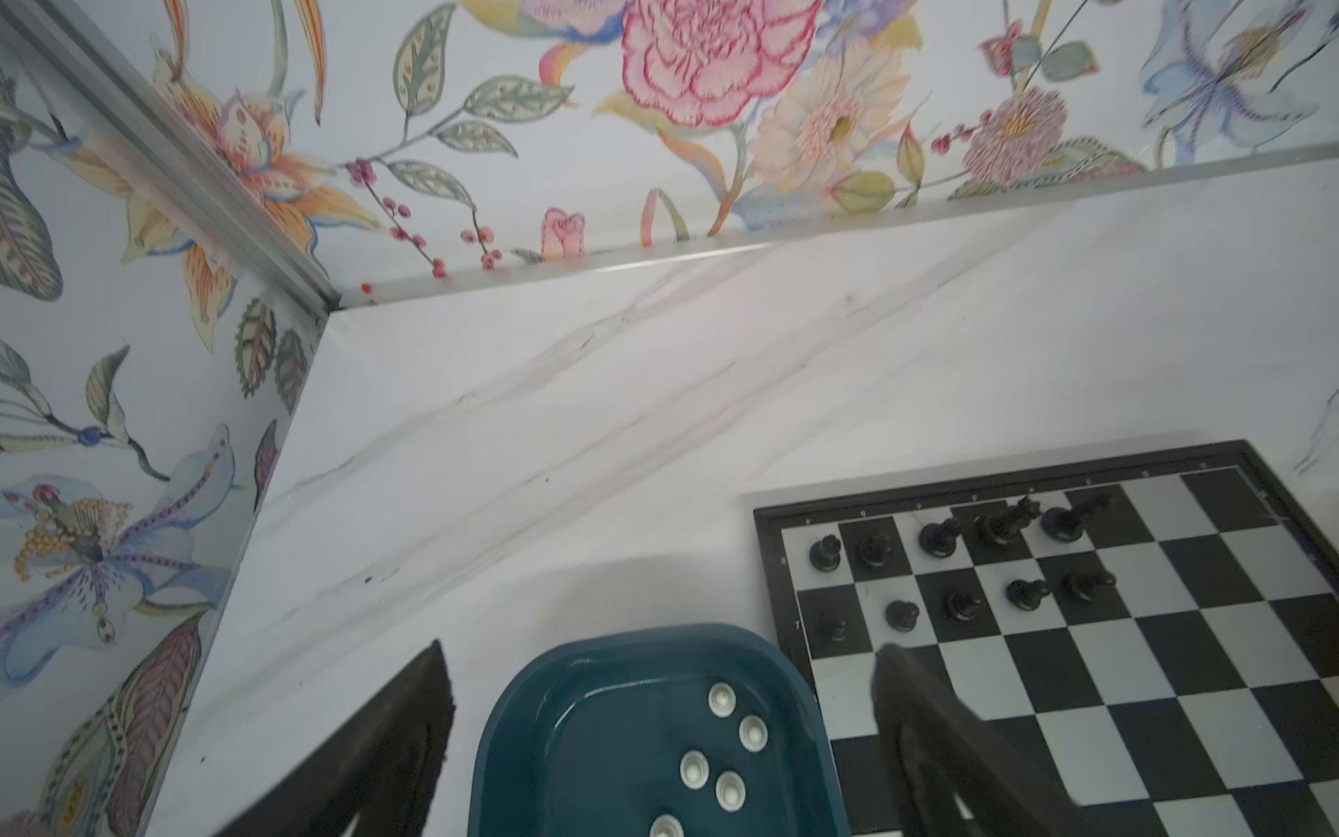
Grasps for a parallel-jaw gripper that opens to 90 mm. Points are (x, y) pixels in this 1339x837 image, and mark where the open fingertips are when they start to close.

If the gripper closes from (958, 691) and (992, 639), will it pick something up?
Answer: No

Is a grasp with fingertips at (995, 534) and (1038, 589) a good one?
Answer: No

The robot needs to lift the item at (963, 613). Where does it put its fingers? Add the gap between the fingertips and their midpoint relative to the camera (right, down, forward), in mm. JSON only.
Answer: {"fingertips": [[955, 629], [968, 582]], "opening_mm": 28, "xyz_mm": [171, 106, 268]}

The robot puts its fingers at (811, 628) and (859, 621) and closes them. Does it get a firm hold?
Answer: Yes

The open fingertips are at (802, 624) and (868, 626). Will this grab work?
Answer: Yes

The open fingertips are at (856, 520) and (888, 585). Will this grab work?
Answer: Yes

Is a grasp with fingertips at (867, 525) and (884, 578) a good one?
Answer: Yes

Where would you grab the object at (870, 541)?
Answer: [[858, 522], [892, 580]]

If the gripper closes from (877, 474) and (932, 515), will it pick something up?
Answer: No

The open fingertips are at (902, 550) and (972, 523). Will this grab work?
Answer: Yes

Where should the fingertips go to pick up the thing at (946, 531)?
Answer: [[909, 517], [969, 560]]

